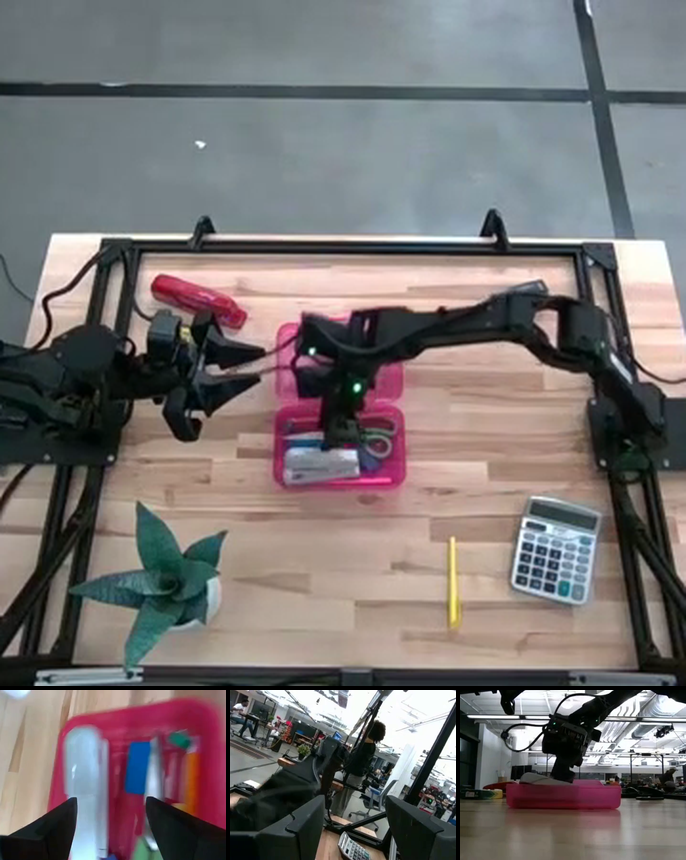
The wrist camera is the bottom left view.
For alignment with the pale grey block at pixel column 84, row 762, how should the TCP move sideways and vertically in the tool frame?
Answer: Needs 0.024 metres to the left and 0.018 metres up to point at the pale grey block at pixel column 84, row 762.
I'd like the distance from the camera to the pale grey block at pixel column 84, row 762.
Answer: About 0.142 metres from the camera.
